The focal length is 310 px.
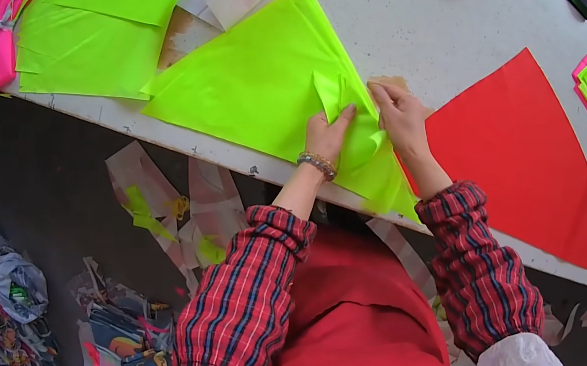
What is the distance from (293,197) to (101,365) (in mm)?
2122

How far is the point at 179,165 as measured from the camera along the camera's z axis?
51.48 inches

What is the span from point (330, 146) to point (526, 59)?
42.4 centimetres

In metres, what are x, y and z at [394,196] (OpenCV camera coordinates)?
(0.173, 0.023, 0.512)

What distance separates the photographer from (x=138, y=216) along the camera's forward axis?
4.484ft

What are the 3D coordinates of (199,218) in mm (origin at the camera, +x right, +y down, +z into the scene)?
(-427, 157, 1358)

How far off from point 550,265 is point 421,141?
53.1 centimetres

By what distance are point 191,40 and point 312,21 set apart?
20.2cm

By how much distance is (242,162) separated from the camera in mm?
515

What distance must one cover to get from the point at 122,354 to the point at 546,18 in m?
2.30

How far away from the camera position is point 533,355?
0.19 metres

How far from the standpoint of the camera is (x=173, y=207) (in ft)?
4.43

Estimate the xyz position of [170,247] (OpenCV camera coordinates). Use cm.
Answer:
(-59.5, 30.4, 139.0)

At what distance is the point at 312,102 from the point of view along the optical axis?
47.8 cm

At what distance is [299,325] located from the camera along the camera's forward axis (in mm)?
401

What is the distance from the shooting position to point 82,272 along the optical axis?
4.980ft

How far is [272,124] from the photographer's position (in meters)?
0.49

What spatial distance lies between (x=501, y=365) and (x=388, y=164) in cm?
36.1
